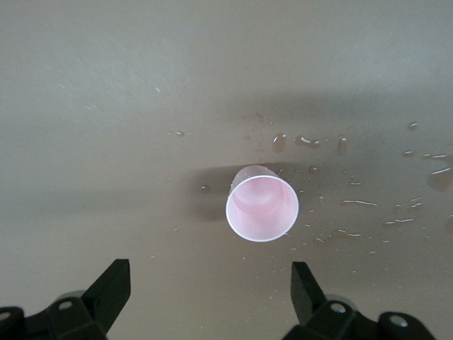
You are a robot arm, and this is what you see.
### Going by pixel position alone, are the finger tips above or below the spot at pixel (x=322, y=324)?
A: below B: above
B

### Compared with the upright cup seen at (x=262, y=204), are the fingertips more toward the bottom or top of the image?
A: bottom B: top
A

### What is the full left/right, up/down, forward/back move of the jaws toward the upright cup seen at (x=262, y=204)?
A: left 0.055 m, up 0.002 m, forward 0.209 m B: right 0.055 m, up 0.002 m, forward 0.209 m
B

